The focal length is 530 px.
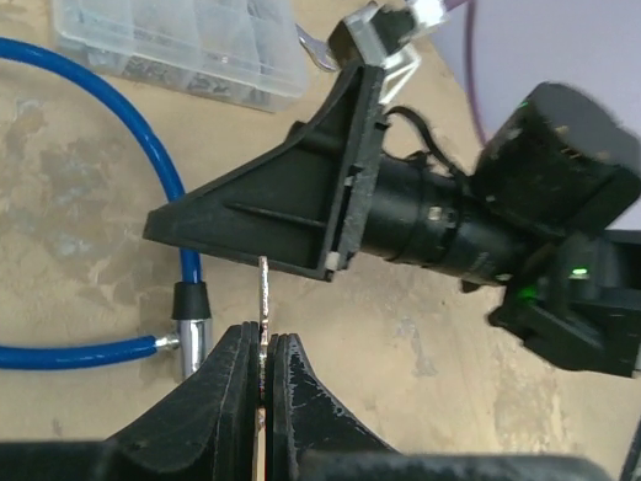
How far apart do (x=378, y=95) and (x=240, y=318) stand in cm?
19.5

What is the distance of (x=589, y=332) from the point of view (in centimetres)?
29.2

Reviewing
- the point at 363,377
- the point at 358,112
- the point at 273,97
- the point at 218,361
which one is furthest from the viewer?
the point at 273,97

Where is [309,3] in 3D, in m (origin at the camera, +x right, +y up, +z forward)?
(-0.013, 0.260, 0.586)

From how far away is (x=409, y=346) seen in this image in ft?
1.533

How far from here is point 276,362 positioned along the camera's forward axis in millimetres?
111

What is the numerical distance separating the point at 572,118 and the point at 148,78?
294mm

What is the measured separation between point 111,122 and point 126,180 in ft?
0.152

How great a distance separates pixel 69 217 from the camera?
0.326 metres

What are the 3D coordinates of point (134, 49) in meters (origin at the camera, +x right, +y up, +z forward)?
(-0.131, 0.134, 0.368)

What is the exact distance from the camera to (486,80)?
0.757 meters

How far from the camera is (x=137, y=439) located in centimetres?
7.0

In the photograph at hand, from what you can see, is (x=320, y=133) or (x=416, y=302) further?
(x=416, y=302)

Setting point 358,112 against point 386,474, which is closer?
point 386,474

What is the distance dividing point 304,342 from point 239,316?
0.057 meters

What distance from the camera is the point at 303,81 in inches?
18.00

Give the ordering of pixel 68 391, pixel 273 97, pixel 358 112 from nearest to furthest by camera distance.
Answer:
pixel 358 112 → pixel 68 391 → pixel 273 97

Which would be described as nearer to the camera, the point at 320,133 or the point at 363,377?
the point at 320,133

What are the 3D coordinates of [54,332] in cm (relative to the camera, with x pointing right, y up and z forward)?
(-15.3, -5.3, 29.4)

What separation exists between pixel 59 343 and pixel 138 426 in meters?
0.248

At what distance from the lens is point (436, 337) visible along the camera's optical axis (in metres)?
0.494

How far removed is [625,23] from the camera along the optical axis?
2.089ft

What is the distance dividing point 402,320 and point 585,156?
26.1 centimetres
